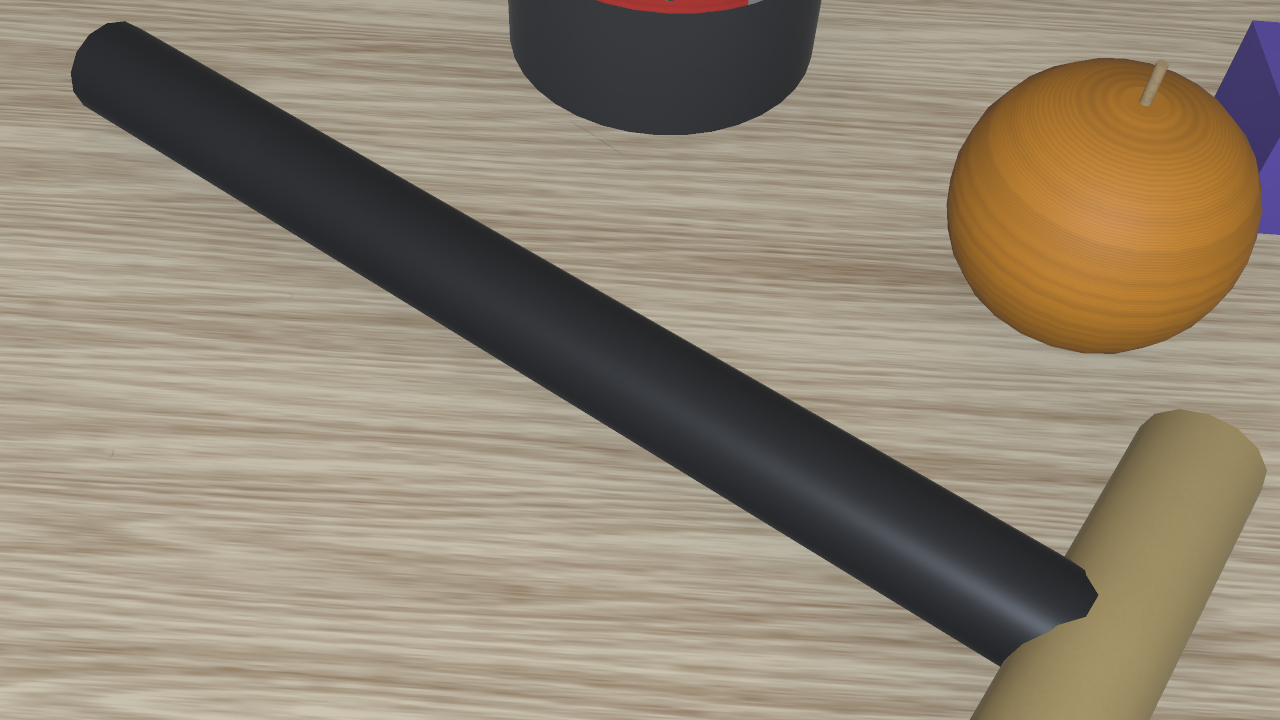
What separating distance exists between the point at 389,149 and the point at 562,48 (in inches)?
2.08

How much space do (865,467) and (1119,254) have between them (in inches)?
2.74

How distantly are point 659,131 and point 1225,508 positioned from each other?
0.561ft

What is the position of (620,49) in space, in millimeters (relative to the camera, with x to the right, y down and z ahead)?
(-5, -79, 332)

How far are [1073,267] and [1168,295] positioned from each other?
0.069ft

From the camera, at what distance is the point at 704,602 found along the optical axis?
0.266 m

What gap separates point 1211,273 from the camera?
0.894ft

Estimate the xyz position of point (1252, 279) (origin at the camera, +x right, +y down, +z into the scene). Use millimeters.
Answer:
(154, -20, 328)

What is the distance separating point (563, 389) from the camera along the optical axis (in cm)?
28.1

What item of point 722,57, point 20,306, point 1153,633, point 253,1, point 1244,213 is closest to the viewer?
point 1153,633

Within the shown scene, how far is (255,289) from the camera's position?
31.3cm

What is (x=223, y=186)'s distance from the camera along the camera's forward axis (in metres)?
0.318

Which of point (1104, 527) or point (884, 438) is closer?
point (1104, 527)

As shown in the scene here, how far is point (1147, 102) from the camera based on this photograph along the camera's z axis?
0.271 meters

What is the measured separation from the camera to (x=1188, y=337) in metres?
0.315

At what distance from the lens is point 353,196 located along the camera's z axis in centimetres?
29.9

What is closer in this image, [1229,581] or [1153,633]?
[1153,633]
